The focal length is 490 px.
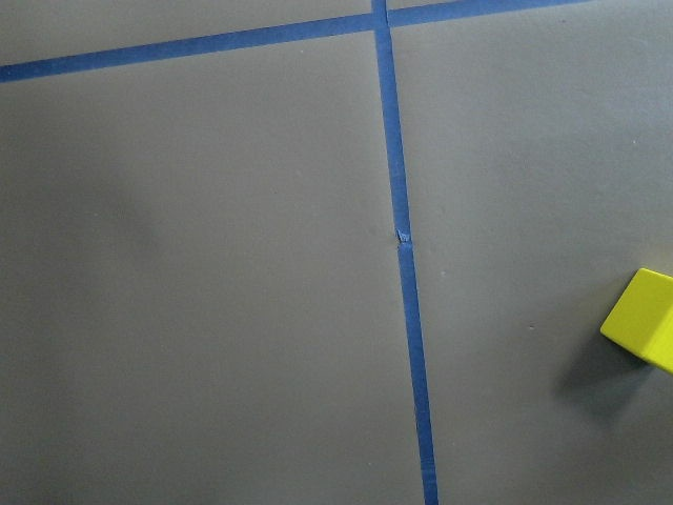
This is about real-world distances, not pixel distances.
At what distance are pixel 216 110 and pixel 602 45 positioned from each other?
9.33 inches

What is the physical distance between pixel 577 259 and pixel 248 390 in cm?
23.3

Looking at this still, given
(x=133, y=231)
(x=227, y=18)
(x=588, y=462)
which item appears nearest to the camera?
(x=227, y=18)

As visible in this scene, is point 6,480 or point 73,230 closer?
point 73,230

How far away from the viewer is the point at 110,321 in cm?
32.5

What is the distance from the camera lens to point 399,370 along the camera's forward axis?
0.327m

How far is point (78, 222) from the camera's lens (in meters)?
0.314

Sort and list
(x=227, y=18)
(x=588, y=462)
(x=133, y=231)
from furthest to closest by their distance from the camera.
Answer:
(x=588, y=462) > (x=133, y=231) > (x=227, y=18)

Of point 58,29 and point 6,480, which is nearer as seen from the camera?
point 58,29

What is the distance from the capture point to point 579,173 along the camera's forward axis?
0.305m

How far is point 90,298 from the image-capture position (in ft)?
1.057

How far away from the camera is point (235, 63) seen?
11.71 inches

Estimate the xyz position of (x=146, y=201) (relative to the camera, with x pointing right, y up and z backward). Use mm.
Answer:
(-121, 34, -312)

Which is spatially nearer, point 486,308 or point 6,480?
point 486,308

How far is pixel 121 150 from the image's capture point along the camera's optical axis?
1.007ft

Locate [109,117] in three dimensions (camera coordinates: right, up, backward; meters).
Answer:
(-0.141, 0.086, -0.304)

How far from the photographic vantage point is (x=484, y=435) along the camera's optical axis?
334mm

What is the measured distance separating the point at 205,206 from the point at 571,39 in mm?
246

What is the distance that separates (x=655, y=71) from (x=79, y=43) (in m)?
0.350

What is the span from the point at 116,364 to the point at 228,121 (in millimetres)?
178

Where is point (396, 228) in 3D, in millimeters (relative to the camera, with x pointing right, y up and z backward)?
(38, 17, -312)

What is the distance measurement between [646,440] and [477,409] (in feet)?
0.389

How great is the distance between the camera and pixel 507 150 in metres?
0.304
